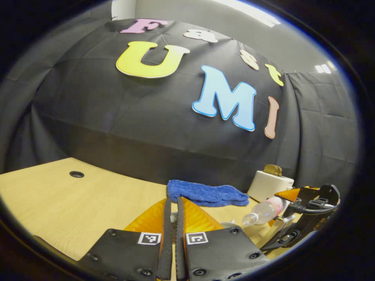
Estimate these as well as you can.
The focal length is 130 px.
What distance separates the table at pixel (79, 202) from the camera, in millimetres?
The depth is 170 mm.
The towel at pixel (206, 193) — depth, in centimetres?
It's 44 cm away.
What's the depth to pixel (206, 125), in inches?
Roughly 22 in from the viewpoint.
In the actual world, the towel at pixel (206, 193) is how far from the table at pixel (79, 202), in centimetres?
42 cm
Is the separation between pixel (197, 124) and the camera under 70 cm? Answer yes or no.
Yes.
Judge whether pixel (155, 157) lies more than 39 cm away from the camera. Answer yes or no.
Yes.
